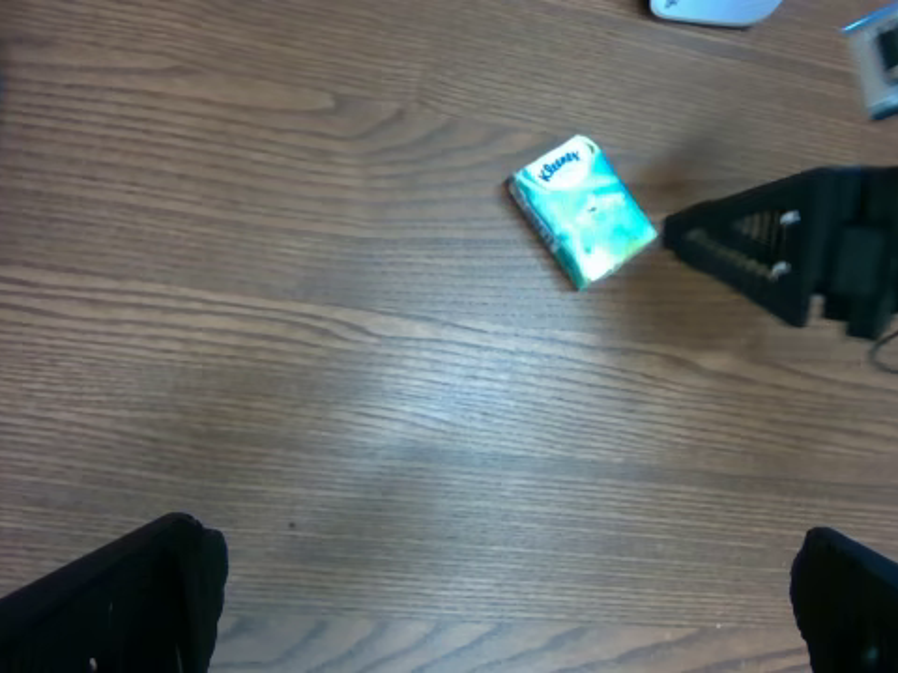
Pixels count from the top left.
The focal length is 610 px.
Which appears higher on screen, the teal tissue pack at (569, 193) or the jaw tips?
The teal tissue pack at (569, 193)
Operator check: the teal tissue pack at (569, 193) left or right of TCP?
Right
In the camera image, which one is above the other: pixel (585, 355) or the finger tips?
Pixel (585, 355)
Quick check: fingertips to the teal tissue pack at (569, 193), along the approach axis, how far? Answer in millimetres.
About 268 millimetres
